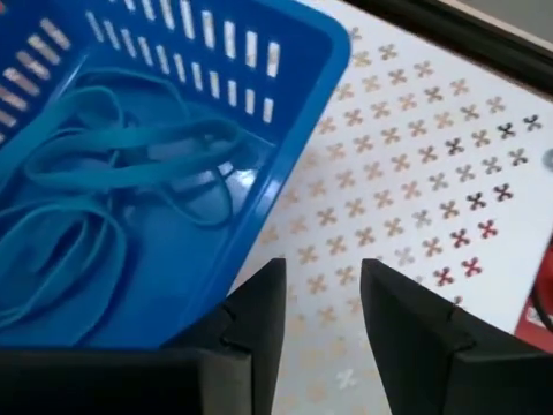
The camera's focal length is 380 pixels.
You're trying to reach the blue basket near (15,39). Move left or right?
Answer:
left
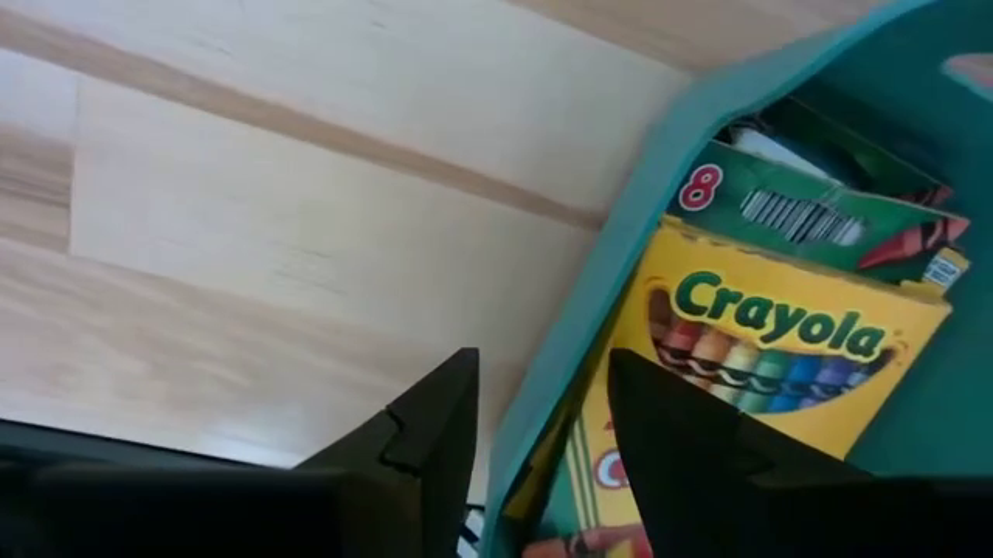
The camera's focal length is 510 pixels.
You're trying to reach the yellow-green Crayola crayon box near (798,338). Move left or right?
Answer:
right
